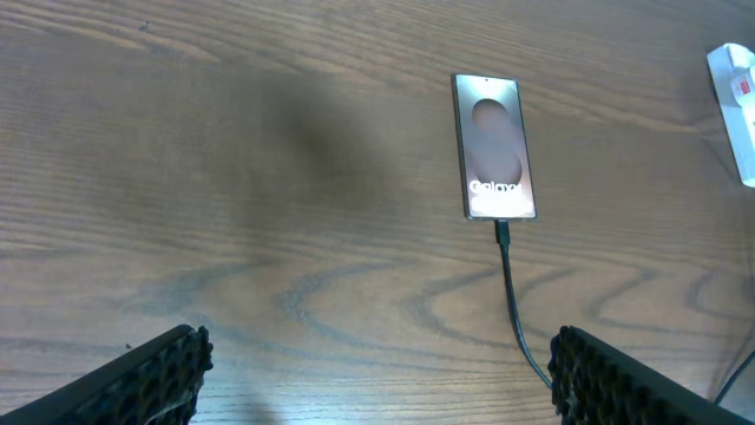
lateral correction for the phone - 11.9 cm right
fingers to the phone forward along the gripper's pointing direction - 31.9 cm
